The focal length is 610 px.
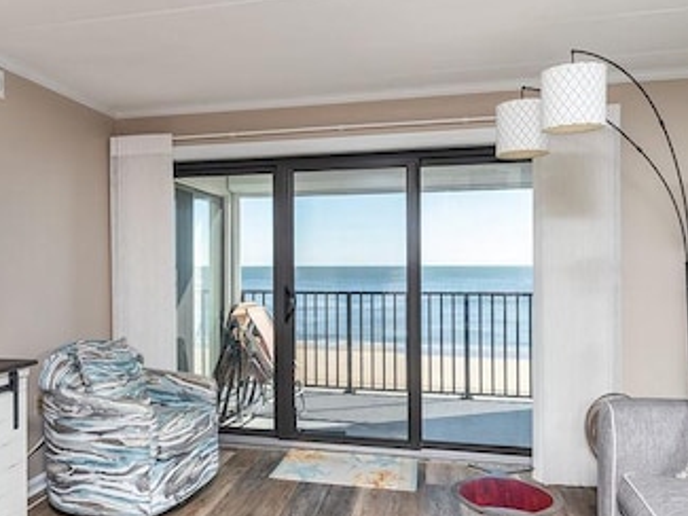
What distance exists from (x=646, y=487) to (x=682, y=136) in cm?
232

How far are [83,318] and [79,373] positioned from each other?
0.85m

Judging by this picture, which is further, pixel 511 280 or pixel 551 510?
pixel 511 280

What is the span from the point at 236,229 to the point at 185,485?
1966 mm

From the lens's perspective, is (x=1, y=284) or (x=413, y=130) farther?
(x=413, y=130)

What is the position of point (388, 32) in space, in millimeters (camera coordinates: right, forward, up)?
(194, 3000, 1080)

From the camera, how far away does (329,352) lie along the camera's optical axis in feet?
16.2

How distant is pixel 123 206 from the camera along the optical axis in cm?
414

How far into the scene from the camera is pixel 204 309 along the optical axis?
4584mm

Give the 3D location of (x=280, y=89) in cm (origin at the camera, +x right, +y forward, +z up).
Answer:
(-43, 390, 108)

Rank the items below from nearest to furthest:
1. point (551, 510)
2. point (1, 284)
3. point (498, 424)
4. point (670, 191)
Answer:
point (551, 510), point (1, 284), point (670, 191), point (498, 424)

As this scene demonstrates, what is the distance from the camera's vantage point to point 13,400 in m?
2.31

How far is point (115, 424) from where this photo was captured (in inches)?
114

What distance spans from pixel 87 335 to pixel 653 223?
142 inches

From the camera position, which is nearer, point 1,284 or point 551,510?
point 551,510

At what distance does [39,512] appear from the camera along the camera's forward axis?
9.92 feet

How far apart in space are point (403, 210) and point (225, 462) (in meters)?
2.08

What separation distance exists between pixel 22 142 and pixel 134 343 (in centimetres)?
158

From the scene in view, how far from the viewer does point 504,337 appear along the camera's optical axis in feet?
18.0

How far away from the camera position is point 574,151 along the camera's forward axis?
383 centimetres

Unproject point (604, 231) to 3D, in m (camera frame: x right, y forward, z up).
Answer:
(1.49, 3.81, 0.15)

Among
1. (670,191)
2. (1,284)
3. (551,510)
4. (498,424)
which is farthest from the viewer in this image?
(498,424)

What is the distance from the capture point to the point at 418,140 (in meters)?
4.05
